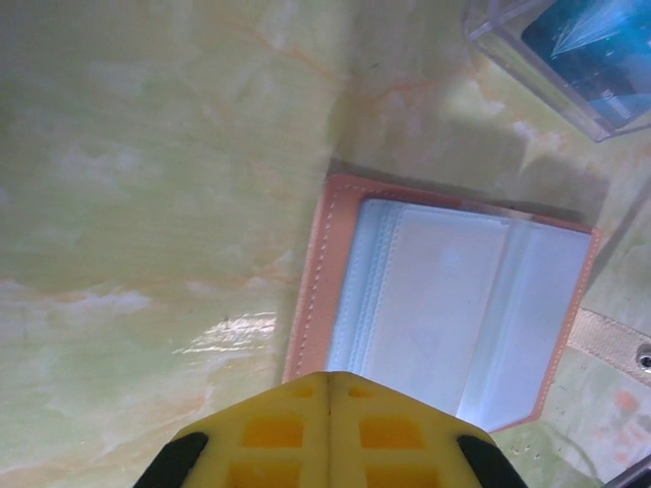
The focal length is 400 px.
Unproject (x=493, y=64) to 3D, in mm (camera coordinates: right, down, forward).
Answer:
(58, -62, 136)

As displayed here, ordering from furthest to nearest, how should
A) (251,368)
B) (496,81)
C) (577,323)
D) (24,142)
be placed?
1. (577,323)
2. (496,81)
3. (251,368)
4. (24,142)

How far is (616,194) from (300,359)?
0.652 feet

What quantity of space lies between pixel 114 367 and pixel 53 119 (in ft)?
0.186

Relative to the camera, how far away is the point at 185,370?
0.105m

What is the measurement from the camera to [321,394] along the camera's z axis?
0.256 ft

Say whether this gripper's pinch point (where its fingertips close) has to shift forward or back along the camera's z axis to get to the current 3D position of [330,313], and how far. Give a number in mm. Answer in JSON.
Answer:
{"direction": "forward", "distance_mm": 22}

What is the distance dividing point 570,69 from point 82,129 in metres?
0.154

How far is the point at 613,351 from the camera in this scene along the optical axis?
0.193 meters

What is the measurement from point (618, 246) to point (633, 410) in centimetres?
20.0

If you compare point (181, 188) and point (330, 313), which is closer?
point (181, 188)

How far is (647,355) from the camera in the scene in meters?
0.180

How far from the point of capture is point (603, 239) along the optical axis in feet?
0.715

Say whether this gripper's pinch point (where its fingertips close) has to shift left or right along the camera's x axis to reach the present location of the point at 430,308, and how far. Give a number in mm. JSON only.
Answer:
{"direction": "right", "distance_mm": 34}

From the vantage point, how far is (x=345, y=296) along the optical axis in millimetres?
117

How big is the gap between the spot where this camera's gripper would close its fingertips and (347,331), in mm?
26

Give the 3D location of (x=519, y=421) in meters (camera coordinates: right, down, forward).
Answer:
(0.095, 0.088, 0.195)

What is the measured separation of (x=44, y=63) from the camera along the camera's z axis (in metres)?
0.073

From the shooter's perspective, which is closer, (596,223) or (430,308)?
(430,308)

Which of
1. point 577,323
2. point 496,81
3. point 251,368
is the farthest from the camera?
point 577,323

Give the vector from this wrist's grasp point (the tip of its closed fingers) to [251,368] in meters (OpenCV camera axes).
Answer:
(-0.023, 0.007, 0.021)

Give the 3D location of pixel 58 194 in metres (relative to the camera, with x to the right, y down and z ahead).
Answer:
(-0.054, -0.010, 0.080)

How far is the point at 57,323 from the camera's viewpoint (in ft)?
0.282

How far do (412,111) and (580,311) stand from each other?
0.154 m

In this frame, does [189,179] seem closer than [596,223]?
Yes

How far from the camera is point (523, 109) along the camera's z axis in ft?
0.495

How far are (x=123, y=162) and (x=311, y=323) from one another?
0.064 metres
